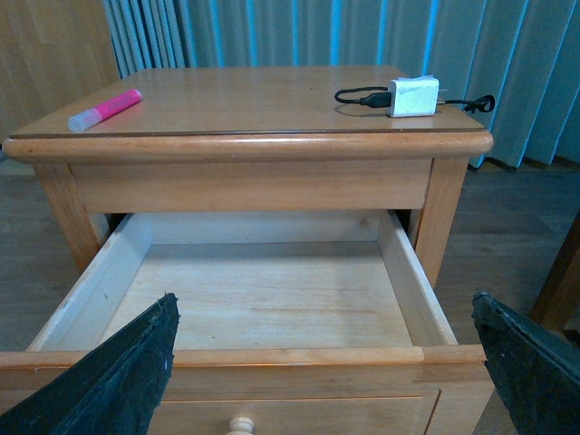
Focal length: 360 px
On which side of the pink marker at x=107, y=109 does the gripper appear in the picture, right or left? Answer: Right
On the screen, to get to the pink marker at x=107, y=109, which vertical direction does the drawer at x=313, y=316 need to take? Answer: Up
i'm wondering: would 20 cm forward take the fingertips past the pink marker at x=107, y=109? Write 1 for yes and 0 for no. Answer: 0
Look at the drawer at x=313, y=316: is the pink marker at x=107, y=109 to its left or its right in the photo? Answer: Left
